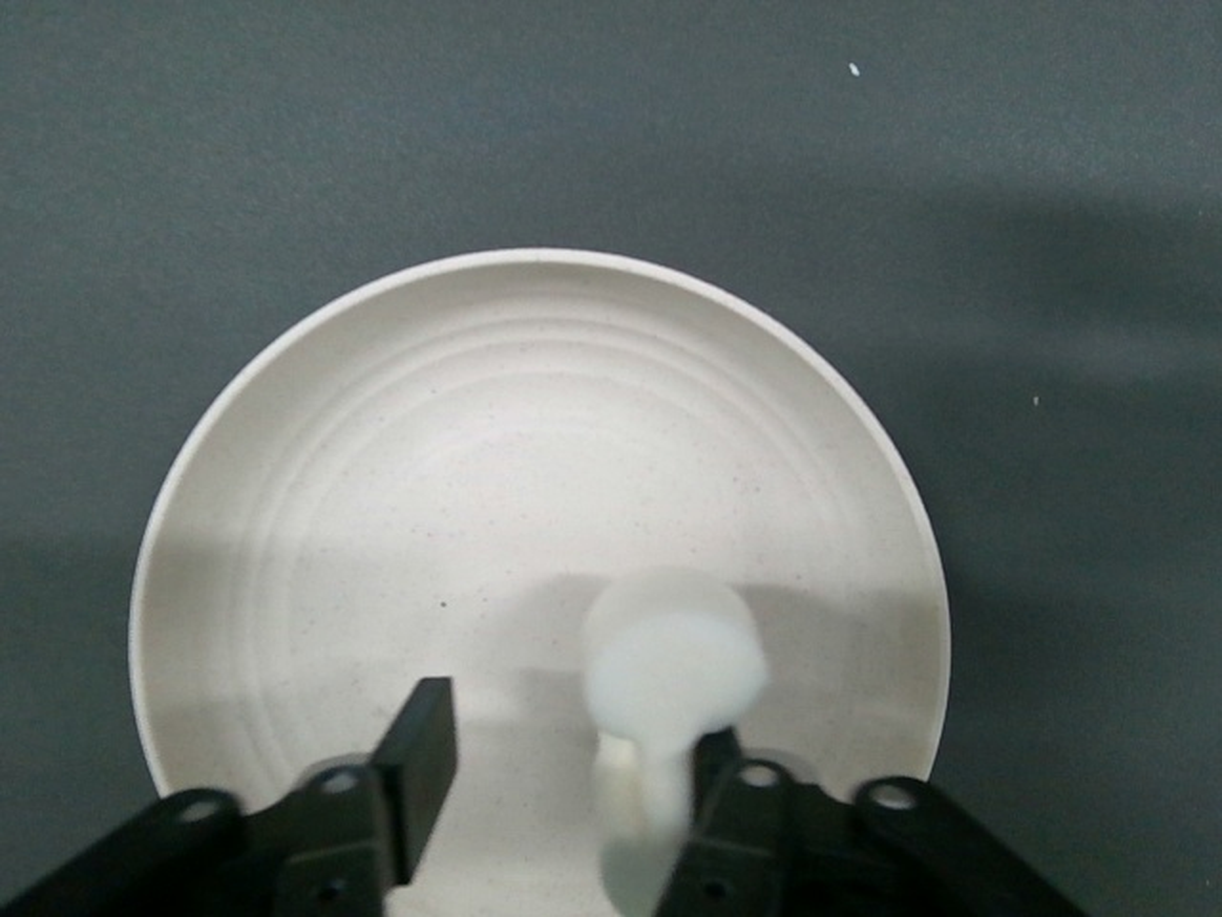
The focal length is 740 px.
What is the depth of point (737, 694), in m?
0.139
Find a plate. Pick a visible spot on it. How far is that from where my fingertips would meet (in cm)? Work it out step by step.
Where the fingertips would meet: pixel (570, 746), depth ≈ 16.4 cm
Plate: pixel (493, 434), depth ≈ 19.4 cm
Ahead = object depth - fingertip depth = 19.4 - 16.4 = 3.0 cm
Right of the fingertips ≈ -2.2 cm
Down from the fingertips ≈ -7.1 cm
Total distance = sqrt(ahead^2 + right^2 + down^2) = sqrt(3.0^2 + (-2.2)^2 + (-7.1)^2) = 8.0 cm
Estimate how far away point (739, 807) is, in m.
0.108
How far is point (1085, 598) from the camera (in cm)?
20.5
